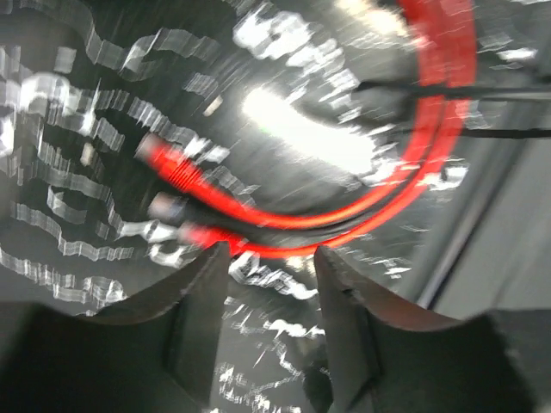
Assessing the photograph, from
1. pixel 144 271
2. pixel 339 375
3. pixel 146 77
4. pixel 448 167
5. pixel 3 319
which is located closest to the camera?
pixel 3 319

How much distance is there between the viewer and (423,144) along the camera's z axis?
0.26m

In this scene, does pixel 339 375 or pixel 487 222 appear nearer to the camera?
pixel 339 375

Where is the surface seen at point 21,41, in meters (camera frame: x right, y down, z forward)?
(-0.155, -0.102, 0.202)

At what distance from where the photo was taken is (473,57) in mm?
252

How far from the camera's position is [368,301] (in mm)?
83

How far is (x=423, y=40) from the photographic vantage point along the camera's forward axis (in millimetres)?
243

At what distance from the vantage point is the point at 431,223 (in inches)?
10.83

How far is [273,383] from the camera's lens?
0.28 m

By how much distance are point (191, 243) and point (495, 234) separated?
0.832 ft

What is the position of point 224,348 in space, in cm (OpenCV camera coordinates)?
(-4.2, 11.0, 26.6)

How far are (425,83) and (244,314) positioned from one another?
22.4 cm

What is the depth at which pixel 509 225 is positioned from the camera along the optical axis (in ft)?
0.94

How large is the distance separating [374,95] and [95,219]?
0.22m

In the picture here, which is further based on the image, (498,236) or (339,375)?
(498,236)

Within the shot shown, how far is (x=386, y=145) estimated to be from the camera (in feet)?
0.83

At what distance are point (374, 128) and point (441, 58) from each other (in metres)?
0.07

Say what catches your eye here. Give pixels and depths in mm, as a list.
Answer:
- plug (157, 155): 228 mm
